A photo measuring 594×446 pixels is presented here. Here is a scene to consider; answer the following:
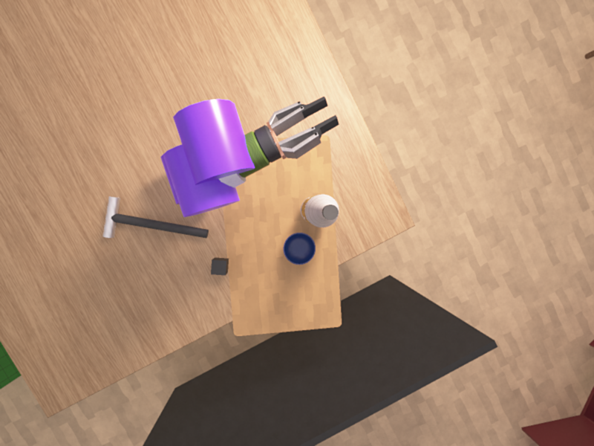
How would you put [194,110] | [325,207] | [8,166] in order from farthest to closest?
1. [8,166]
2. [325,207]
3. [194,110]

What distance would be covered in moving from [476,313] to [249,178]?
4.700 ft

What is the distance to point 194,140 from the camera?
0.518m

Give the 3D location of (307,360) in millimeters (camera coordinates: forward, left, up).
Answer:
(1209, -41, -517)

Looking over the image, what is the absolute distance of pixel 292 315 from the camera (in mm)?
932

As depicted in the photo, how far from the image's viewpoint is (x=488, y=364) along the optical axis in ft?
5.502

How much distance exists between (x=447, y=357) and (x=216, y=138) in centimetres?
80.6

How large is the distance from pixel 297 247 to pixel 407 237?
0.889 meters

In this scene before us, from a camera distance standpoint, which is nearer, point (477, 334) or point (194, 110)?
point (194, 110)

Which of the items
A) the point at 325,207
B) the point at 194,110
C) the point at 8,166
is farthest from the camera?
the point at 8,166

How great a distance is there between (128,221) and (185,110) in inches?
18.95

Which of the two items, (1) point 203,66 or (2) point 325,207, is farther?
(1) point 203,66

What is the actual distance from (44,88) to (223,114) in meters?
0.672

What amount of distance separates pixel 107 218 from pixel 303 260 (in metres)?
0.543

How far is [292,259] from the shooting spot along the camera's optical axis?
0.907 meters

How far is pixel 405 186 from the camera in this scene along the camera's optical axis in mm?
1597

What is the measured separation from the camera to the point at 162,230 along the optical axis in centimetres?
87.6

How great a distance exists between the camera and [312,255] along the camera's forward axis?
0.898 meters

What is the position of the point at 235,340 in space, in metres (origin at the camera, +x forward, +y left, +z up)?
(1.589, 0.304, -0.584)

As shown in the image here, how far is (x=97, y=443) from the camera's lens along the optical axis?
5.174ft

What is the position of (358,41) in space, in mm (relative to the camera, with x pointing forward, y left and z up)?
(1543, -295, 875)

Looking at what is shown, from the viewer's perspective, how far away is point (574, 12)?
5.243 feet
